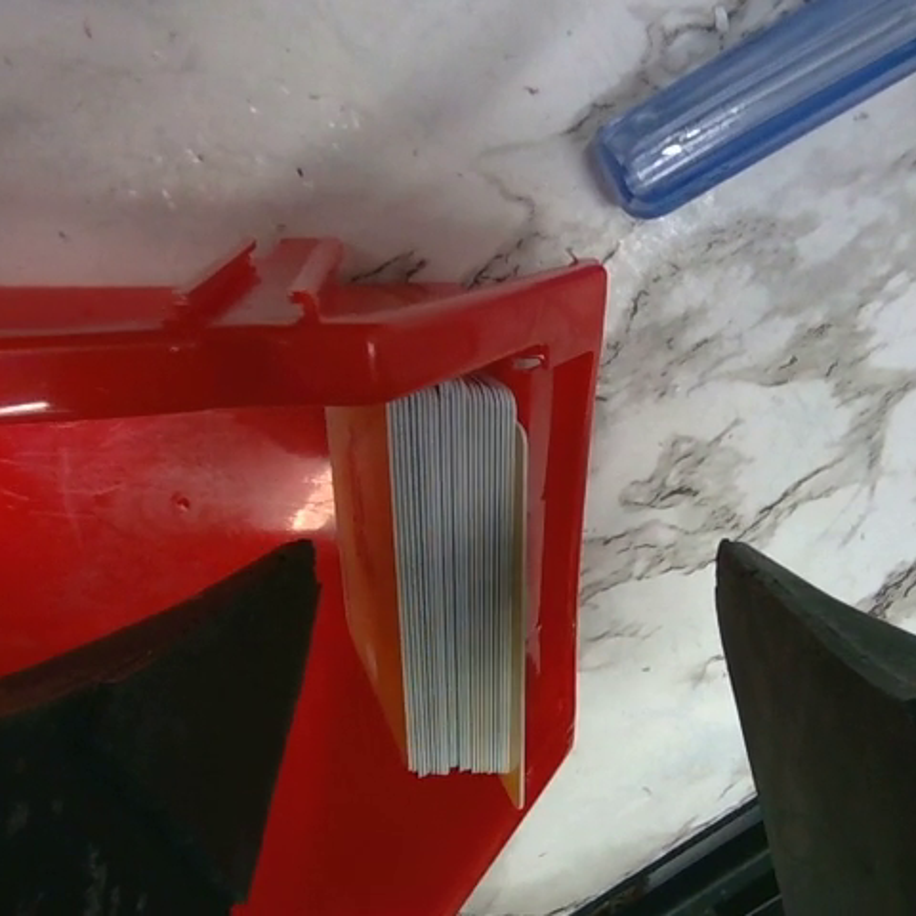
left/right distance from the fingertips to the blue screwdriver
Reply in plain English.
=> About 6.1 centimeters to the right, I think.
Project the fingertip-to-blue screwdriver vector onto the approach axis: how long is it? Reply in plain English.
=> Approximately 6.9 centimeters.
